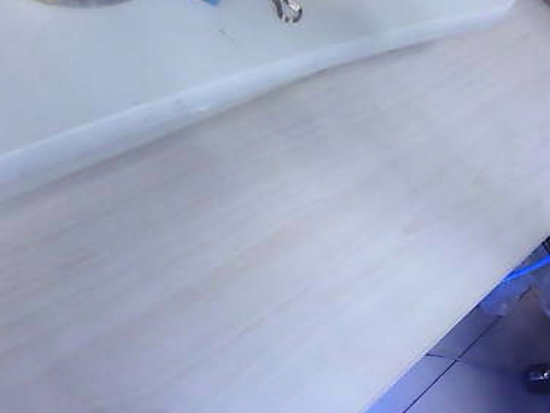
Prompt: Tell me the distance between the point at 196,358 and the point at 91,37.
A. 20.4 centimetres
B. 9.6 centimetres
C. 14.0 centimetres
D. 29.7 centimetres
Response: C

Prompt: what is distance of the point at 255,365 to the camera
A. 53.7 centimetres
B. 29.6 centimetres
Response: B

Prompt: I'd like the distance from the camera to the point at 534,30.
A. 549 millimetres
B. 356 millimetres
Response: A

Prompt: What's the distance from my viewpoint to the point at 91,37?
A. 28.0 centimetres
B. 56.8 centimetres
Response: A

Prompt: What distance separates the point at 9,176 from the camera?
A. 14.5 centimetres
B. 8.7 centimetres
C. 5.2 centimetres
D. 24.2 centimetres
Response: D

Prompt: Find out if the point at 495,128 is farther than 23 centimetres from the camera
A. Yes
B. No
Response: A

